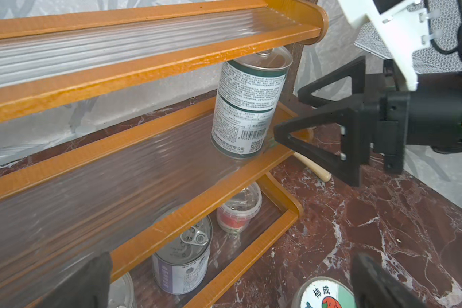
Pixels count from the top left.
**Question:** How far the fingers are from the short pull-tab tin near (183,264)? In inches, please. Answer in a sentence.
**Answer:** The fingertips are 7.8 inches from the short pull-tab tin near (183,264).

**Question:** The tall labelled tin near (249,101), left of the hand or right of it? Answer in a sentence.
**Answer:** Pretty sure it's right.

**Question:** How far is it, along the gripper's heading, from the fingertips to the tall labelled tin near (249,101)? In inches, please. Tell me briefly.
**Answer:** 7.1 inches forward.

